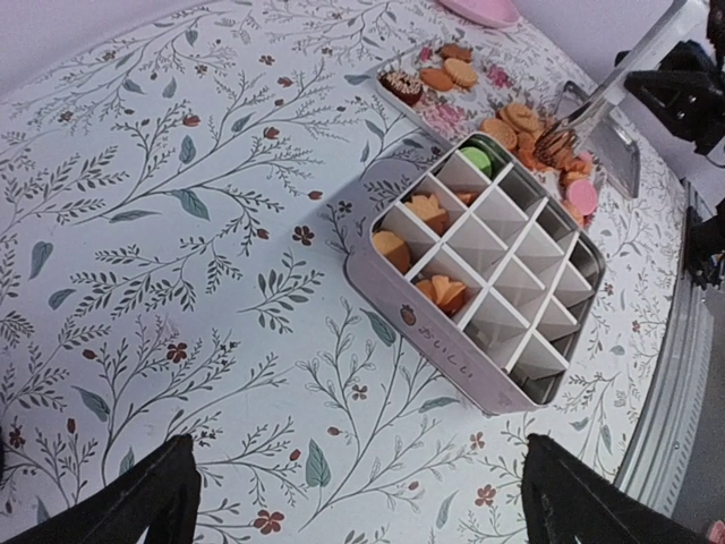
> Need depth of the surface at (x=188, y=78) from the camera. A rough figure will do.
32 centimeters
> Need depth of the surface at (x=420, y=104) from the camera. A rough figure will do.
40 centimeters
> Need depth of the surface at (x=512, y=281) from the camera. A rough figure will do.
29 centimeters
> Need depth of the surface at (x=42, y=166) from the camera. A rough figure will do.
24 centimeters
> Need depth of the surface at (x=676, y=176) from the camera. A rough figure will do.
63 centimeters
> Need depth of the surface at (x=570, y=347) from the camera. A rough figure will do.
27 centimeters
